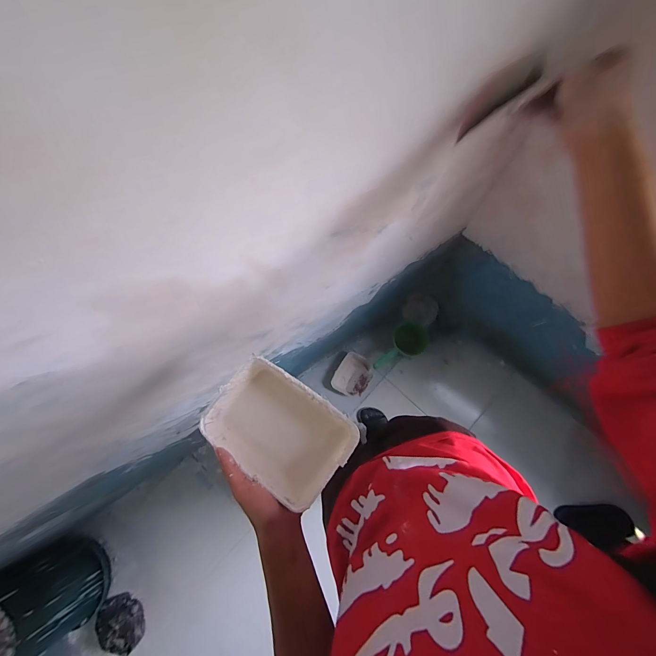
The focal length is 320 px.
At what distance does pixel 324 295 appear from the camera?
665 mm

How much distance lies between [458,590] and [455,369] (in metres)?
1.236

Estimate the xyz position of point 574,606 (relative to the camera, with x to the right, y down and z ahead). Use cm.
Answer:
(14.8, 16.8, 19.4)

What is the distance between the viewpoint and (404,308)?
1355 millimetres

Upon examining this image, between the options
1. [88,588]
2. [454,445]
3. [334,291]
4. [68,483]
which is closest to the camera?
[454,445]

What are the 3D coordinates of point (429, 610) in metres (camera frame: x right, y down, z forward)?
(0.078, 0.219, 0.250)

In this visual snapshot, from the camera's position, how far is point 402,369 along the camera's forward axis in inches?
54.90

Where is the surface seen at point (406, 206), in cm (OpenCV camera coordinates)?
(12.6, -19.5, 51.7)

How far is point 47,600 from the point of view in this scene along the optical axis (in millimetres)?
1056

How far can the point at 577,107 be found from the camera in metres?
0.311

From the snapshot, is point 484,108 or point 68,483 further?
point 68,483

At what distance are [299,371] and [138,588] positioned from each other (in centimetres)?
108.0

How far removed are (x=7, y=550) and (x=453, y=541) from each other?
1.242 meters

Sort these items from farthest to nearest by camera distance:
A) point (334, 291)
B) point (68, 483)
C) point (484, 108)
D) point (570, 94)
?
point (68, 483), point (334, 291), point (484, 108), point (570, 94)

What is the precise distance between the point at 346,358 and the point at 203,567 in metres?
1.129

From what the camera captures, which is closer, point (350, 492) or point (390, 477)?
point (390, 477)

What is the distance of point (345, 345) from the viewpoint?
1.410m

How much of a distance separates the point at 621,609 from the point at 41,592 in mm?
1560

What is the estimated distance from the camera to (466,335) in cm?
135.1

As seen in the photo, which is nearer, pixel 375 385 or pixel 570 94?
pixel 570 94

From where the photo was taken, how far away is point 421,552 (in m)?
0.314

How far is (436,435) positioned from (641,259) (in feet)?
1.184

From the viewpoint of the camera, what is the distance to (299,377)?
1.366 meters
